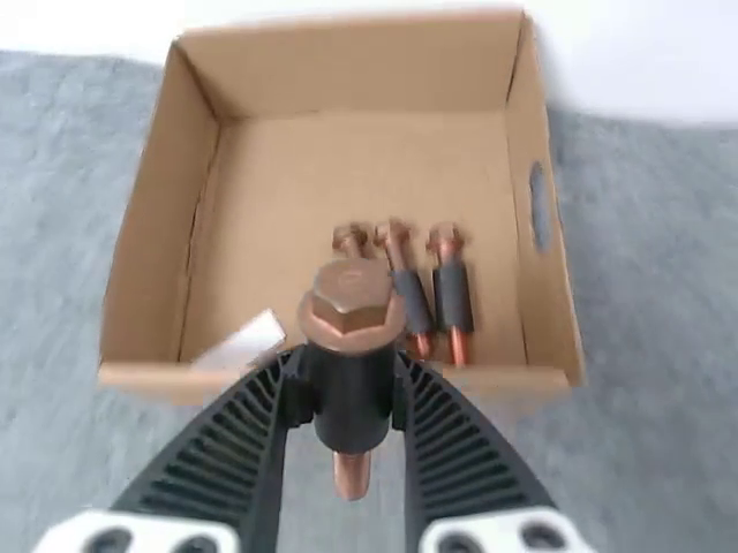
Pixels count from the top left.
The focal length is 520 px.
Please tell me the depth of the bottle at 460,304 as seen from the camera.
I don't see any bottle in this image.
Where in the image do you see a black cylindrical sleeve, and how far from the camera (in m)?
348,404, 0.117 meters
